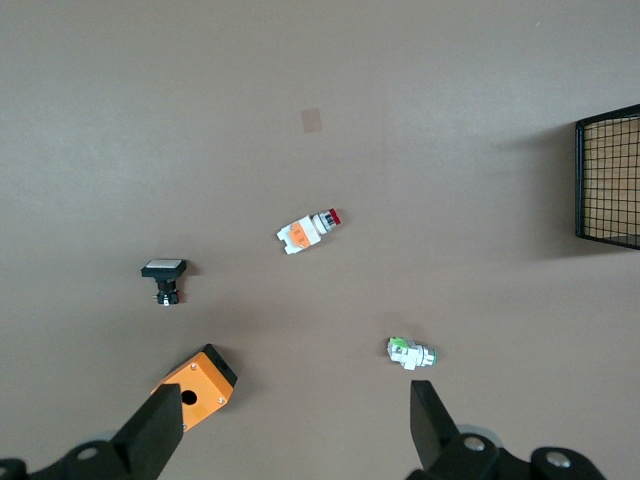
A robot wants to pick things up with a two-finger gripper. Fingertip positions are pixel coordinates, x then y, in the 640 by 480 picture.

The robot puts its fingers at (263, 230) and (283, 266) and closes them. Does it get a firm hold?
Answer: No

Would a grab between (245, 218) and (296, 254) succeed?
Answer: No

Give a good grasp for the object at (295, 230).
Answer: [[299, 210], [320, 246]]

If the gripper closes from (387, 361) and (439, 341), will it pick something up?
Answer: Yes

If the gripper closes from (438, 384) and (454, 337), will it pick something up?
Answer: No

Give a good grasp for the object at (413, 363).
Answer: [[401, 374], [418, 327]]

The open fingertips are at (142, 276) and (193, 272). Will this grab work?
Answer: Yes

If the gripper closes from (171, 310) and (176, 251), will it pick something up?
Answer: Yes

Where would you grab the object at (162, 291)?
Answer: [[161, 309], [179, 251]]

